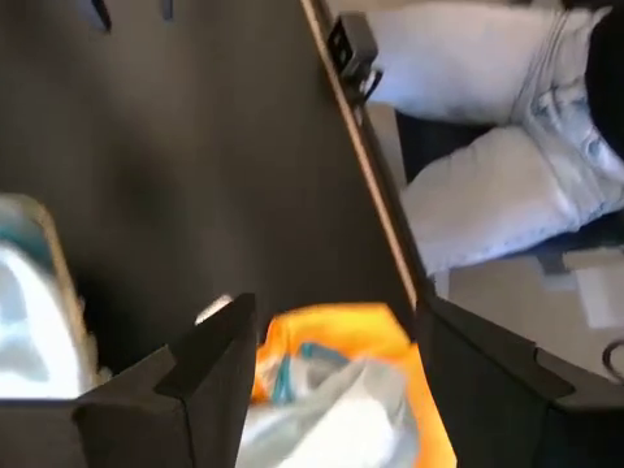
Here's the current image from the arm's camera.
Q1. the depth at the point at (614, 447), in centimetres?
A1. About 4.7 cm from the camera.

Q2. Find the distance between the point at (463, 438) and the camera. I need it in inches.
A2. It's roughly 3.2 in from the lens.

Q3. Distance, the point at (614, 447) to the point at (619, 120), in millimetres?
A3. Just about 775 mm.

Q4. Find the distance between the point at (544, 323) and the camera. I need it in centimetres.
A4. That's 142.8 cm.

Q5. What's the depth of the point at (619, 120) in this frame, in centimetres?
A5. The depth is 65.6 cm.

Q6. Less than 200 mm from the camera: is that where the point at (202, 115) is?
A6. no

